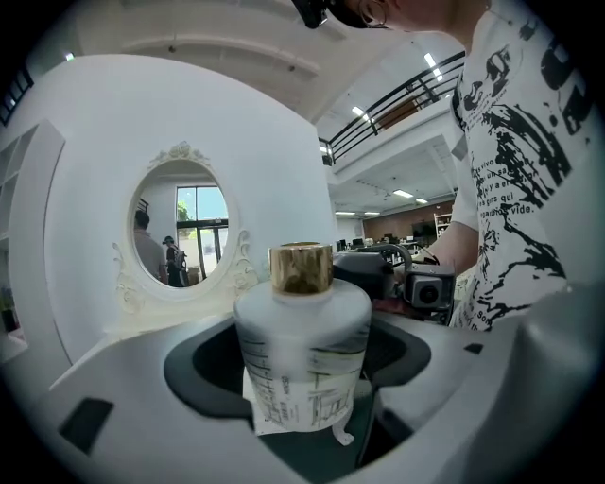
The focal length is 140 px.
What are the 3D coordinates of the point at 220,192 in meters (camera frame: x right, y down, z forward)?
(-0.404, -0.243, 0.629)

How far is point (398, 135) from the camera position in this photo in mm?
1858

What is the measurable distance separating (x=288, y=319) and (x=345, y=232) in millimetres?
5112

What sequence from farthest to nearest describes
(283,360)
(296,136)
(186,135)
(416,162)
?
(416,162) > (296,136) > (186,135) > (283,360)

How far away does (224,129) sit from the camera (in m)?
0.611

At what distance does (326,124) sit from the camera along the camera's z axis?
3.221 metres

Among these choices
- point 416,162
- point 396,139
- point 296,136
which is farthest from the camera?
point 416,162

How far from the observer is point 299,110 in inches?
119.02

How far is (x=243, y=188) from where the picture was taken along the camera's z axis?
662mm

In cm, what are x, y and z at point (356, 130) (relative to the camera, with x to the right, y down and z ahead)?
(129.6, -265.0, 278.9)

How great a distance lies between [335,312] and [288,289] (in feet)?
0.096

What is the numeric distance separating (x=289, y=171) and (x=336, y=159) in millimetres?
3143

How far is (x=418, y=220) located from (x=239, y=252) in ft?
21.011

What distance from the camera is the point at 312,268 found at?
0.262 ft

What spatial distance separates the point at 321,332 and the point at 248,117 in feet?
3.600

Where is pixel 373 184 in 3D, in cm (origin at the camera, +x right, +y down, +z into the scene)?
(205.7, -164.3, 371.6)

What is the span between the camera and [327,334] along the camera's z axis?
0.063 meters

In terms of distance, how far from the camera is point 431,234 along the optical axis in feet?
14.471

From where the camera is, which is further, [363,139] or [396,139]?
[363,139]

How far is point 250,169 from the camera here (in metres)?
0.691

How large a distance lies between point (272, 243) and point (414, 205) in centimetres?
634.8

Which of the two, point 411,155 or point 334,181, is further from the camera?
point 334,181

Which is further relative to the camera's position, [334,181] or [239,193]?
[334,181]
